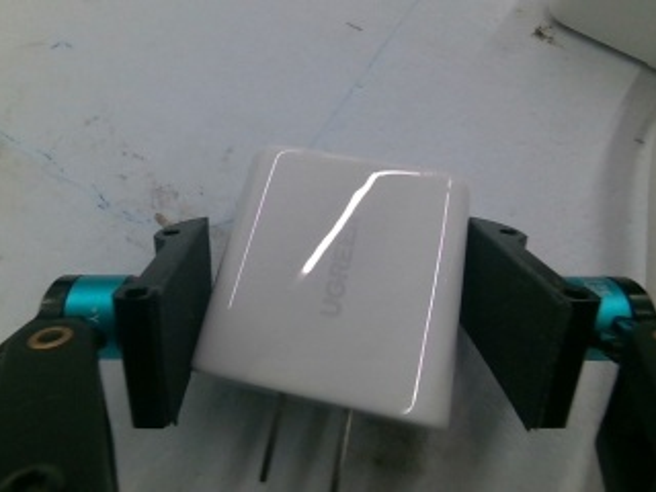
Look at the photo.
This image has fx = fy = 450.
Prompt: Let me know whether the spot at pixel (616, 462) is farther from the camera than 3.5 centimetres.
Response: yes

Prompt: Let me know the depth of the prongs at (273, 437). Round it.
Response: ~10 centimetres

Prompt: distance from camera to the spot at pixel (179, 285)? Round it.
Response: ~7 centimetres

Prompt: What distance is the spot at pixel (148, 460) from the camera at? Round it.
Response: ~10 centimetres

